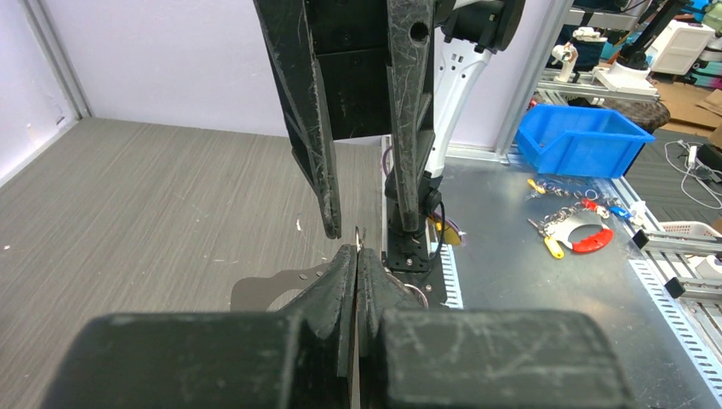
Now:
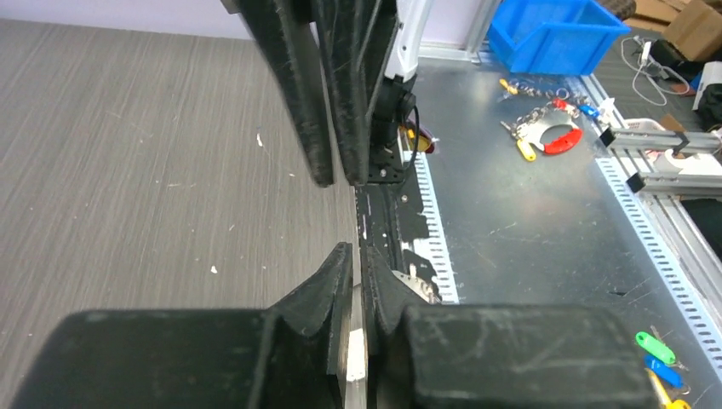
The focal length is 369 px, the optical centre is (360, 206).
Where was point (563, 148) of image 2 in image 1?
[592, 248]
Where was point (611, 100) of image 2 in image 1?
[643, 202]
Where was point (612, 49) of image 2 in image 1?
[655, 152]
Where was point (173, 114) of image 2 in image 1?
[227, 198]
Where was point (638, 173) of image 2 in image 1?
[676, 278]
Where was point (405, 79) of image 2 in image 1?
[433, 176]
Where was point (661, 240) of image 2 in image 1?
[711, 353]
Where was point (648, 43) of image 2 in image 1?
[694, 147]
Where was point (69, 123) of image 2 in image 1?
[143, 201]
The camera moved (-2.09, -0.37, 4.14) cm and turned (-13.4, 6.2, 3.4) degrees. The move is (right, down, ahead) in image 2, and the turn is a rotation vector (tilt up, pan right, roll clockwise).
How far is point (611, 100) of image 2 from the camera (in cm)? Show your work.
In image 1: (643, 202)
Lens distortion: small
With the camera's turn undone = (643, 202) rotated by (13.4, -6.2, -3.4) degrees = (589, 102)
Disparity in x = 589 - 611 = -22 px
Pixels from centre = 589 - 360 = 229 px
Depth = (focal length × move right - pixels from centre × move ahead) / disparity = (369 × (-2.09) - 229 × 4.14) / (-22) = (-771.21 - 948.06) / (-22) = -1719.27 / (-22) = 78.1 cm
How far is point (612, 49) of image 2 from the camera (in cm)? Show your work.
In image 1: (655, 152)
Lens distortion: small
With the camera's turn undone = (655, 152) rotated by (13.4, -6.2, -3.4) degrees = (605, 50)
Disparity in x = 605 - 612 = -7 px, too small to triangulate
Depth by eye ≈ 267.4 cm
